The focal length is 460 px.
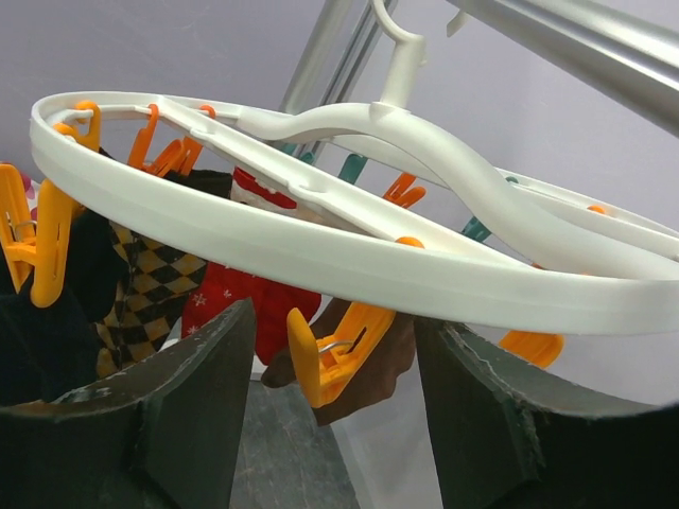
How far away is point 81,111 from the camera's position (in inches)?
9.02

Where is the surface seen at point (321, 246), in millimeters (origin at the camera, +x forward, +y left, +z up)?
(105, 4, 2)

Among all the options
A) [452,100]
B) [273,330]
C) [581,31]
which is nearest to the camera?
[581,31]

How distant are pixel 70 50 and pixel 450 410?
2.340ft

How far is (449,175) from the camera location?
0.673ft

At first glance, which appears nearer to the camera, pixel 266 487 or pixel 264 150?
pixel 264 150

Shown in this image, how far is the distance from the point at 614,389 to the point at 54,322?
0.414 m

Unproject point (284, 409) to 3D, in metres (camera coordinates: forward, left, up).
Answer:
(0.643, 0.077, -0.219)

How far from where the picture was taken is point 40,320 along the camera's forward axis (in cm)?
19.7

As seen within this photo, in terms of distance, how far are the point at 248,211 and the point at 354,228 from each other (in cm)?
5.7

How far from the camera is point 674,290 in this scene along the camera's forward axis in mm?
127

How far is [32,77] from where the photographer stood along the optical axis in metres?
0.620

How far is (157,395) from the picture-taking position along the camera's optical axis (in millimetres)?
74

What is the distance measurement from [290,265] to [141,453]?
53 mm

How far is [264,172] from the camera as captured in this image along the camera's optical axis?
196 millimetres

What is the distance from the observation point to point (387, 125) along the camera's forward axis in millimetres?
239

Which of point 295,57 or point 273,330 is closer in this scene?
point 273,330
